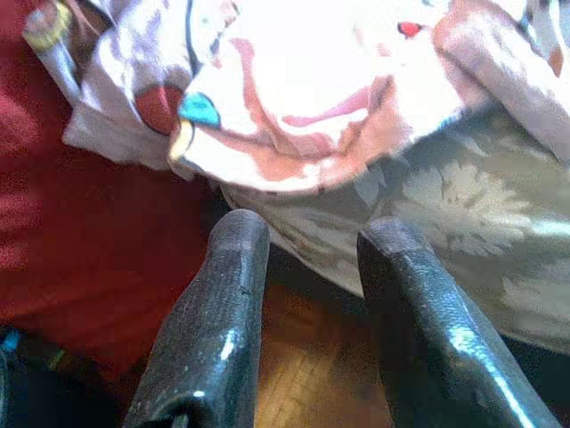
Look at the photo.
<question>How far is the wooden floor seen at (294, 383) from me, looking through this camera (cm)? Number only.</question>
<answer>60.9</answer>
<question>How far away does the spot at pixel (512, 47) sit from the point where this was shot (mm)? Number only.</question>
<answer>267</answer>
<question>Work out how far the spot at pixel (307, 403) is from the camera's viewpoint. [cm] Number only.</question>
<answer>58.8</answer>
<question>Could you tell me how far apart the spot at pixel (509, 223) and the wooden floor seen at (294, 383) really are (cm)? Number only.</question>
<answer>45.6</answer>
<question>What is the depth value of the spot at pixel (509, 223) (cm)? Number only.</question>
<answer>29.3</answer>
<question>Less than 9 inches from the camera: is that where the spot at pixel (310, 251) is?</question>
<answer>No</answer>
